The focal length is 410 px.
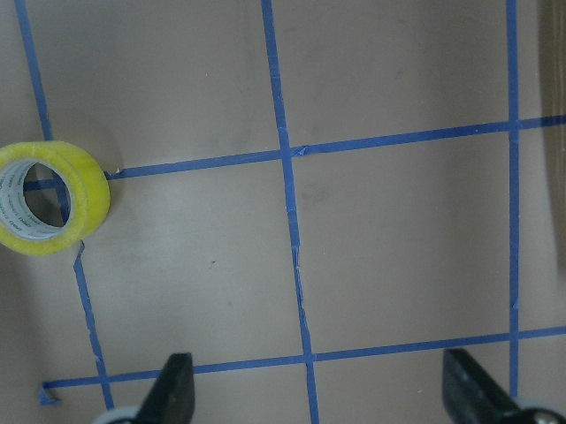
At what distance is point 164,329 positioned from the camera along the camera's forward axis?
47.5cm

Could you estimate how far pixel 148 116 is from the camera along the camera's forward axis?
0.422 m

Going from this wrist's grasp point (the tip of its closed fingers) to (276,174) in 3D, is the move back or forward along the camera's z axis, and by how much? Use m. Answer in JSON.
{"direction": "forward", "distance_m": 0.275}

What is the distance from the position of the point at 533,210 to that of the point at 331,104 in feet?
0.816

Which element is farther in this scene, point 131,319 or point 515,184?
point 131,319

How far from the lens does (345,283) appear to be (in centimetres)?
46.3

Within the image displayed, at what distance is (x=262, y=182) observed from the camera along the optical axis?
0.437 meters

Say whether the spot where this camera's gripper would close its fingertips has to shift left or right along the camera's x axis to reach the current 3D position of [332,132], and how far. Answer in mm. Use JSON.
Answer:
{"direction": "right", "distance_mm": 38}

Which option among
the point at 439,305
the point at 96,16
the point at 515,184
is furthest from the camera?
the point at 439,305

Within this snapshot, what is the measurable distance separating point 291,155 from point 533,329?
1.143 feet

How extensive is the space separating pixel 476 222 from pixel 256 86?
27.6 centimetres

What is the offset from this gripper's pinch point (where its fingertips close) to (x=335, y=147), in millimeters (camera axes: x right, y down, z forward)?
(41, -126, 268)

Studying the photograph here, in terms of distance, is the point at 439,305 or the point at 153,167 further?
the point at 439,305

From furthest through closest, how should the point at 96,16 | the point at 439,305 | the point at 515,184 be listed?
the point at 439,305
the point at 515,184
the point at 96,16

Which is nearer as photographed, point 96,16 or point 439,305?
point 96,16

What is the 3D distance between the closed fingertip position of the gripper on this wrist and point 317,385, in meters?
0.365

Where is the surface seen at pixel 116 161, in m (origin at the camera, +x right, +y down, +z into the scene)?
(-0.177, -0.055, 0.433)

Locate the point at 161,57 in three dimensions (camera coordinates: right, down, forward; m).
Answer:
(-0.122, -0.155, 0.409)

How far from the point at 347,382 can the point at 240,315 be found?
0.153 metres

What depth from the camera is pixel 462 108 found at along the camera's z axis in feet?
1.378

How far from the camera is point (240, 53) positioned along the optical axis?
1.338 feet

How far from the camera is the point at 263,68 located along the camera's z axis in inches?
16.18

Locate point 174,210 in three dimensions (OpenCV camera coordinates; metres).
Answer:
(-0.119, -0.003, 0.444)

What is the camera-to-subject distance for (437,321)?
18.66 inches

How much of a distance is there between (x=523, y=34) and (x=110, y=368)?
1.892 feet

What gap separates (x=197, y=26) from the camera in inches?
15.83

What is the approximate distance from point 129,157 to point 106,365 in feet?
0.816
